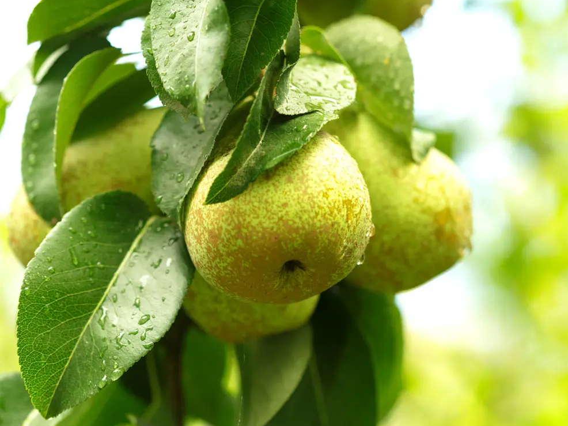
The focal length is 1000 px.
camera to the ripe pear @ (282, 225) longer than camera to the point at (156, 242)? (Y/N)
N
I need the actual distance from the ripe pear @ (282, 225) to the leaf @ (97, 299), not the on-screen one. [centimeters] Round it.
8
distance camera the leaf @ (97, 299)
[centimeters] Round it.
37
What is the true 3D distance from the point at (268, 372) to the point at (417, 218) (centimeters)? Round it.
10
